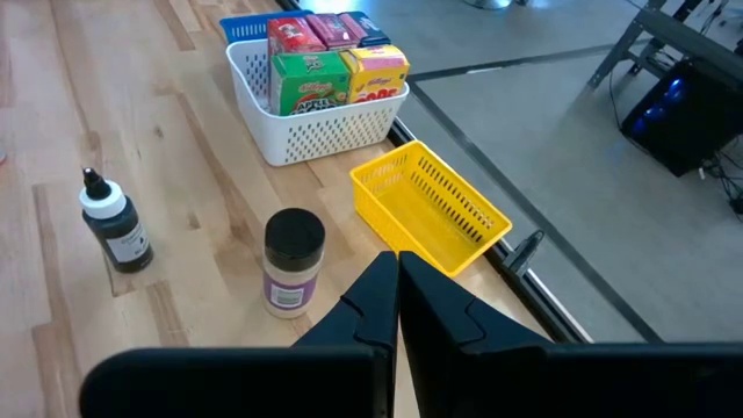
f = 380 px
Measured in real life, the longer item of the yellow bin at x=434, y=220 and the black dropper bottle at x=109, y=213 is the yellow bin.
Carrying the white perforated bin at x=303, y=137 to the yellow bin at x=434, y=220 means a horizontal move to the right in the frame.
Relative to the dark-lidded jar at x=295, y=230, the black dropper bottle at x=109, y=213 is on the left in the image.
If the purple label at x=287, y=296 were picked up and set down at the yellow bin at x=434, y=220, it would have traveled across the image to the right.
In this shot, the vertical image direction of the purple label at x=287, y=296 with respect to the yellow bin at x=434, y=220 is down.
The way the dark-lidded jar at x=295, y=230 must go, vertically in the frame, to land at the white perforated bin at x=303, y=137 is up.
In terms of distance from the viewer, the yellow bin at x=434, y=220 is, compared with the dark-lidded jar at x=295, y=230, farther.
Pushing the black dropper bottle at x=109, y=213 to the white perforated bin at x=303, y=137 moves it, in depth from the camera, farther
